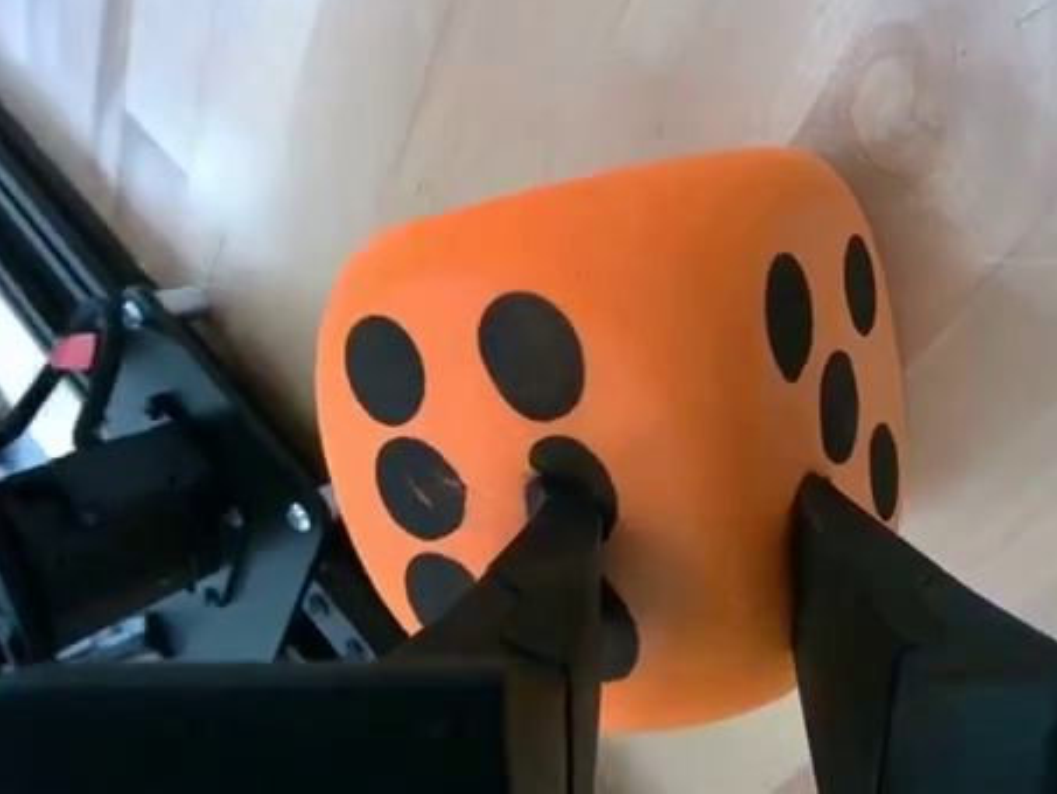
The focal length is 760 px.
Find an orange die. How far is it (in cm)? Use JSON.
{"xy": [617, 398], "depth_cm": 9.4}
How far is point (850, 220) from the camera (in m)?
0.134
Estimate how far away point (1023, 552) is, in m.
0.160
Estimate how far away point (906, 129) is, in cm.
14.7
